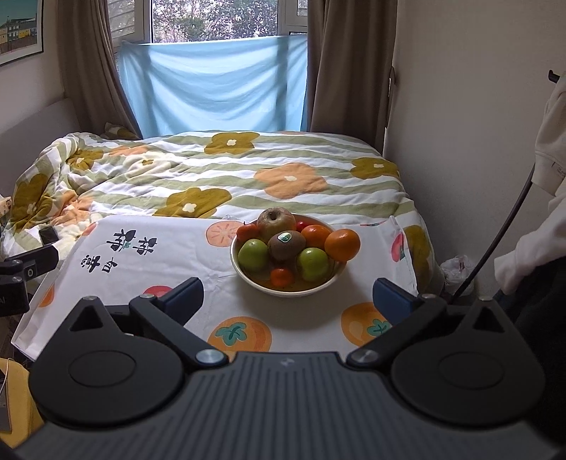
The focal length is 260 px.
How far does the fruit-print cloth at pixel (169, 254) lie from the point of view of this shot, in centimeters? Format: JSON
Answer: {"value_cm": 47.2}
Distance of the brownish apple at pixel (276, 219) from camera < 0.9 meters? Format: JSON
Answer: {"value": true}
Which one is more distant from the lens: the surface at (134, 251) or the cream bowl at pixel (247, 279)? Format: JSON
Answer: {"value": "surface at (134, 251)"}
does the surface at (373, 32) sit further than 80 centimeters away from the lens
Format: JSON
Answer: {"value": true}
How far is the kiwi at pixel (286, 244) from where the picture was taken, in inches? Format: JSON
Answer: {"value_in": 16.2}
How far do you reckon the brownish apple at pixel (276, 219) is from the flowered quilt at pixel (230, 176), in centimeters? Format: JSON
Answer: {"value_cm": 65.9}
